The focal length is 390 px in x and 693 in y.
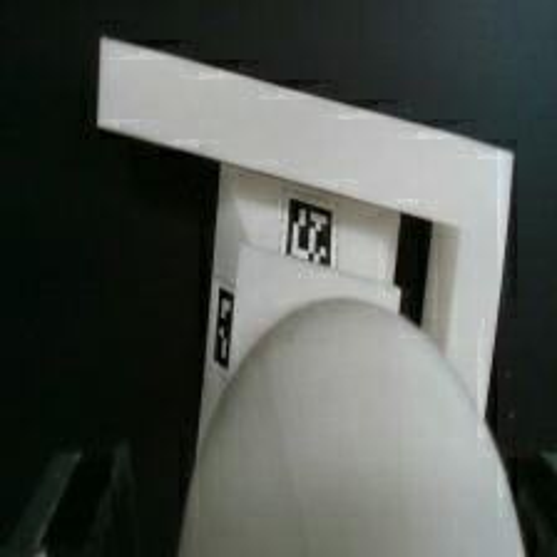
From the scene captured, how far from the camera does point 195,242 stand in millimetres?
193

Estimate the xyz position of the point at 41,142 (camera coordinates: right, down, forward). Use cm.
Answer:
(-11.5, -3.5, 18.8)

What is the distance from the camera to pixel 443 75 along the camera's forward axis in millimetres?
189

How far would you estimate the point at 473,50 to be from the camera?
189 mm

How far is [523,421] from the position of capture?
0.663 ft

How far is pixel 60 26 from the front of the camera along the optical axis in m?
0.18

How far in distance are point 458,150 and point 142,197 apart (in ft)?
0.47

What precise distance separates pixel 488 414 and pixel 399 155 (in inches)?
3.86

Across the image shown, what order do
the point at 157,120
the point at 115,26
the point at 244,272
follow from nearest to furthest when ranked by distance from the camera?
the point at 244,272, the point at 157,120, the point at 115,26

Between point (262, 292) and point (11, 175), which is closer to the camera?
point (262, 292)

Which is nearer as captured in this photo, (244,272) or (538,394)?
(244,272)

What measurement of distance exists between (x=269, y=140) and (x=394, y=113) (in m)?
0.07

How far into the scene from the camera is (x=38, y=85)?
18.6cm

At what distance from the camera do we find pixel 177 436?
19.9 cm

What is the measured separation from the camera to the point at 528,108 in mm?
191

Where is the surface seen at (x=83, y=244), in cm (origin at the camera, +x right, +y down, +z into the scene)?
(-9.7, -0.8, 19.2)

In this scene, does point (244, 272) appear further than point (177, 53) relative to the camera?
No

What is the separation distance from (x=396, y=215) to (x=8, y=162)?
0.604 feet

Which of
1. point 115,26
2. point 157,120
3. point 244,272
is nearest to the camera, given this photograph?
point 244,272

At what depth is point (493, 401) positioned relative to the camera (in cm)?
20.1

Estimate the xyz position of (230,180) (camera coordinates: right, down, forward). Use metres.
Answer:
(-0.024, -0.024, 0.178)

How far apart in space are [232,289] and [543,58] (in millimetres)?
161

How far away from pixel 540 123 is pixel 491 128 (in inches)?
0.97
